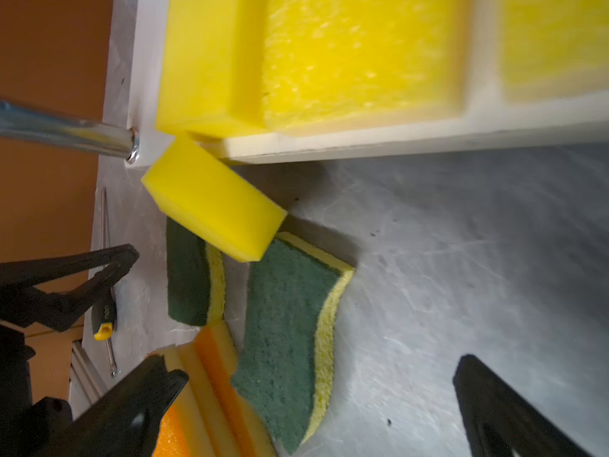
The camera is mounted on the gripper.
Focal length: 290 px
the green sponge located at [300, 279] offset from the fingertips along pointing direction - 0.076 meters
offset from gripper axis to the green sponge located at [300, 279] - Left: 0.007 meters; down: 0.028 meters
